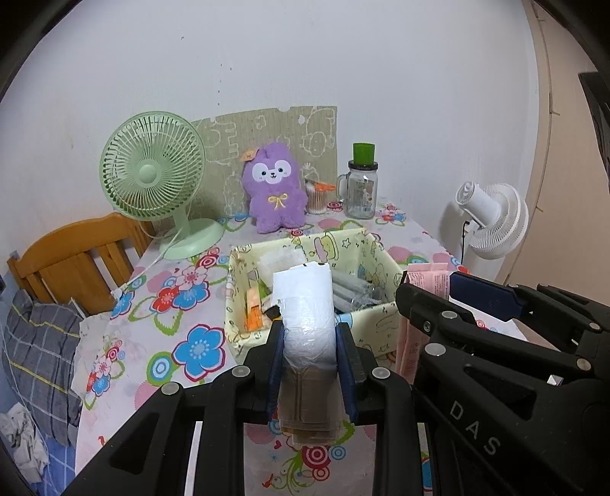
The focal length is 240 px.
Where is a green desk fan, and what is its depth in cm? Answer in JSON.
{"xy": [152, 171], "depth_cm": 31.2}
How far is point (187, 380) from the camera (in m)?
0.246
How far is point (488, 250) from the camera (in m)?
0.600
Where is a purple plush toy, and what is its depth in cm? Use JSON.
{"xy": [275, 187], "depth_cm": 49.8}
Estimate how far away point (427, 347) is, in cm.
6.5
